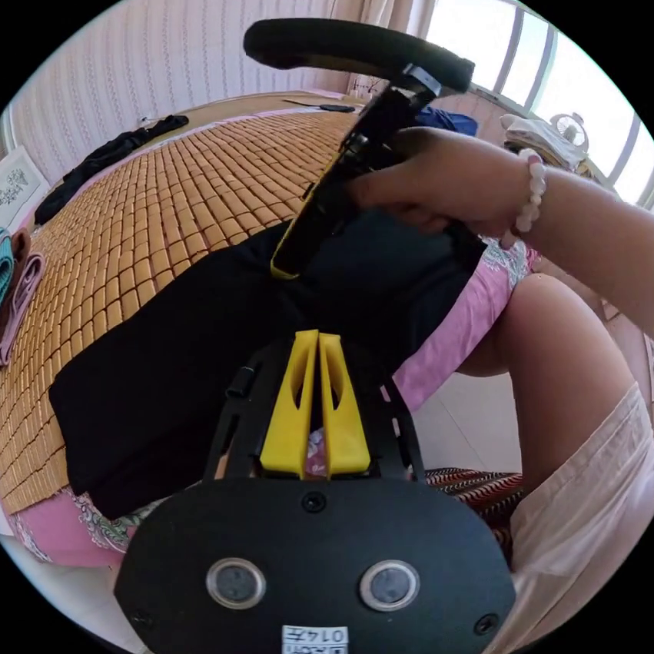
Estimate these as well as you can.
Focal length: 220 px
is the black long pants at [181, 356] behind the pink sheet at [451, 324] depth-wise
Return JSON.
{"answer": false}

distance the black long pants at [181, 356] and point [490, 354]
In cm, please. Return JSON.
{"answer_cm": 51.6}

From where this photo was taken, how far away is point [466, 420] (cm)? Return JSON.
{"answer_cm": 77.7}

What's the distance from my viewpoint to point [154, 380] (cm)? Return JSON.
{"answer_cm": 15.1}

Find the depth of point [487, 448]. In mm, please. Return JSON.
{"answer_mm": 724}

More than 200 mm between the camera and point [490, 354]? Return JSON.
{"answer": true}

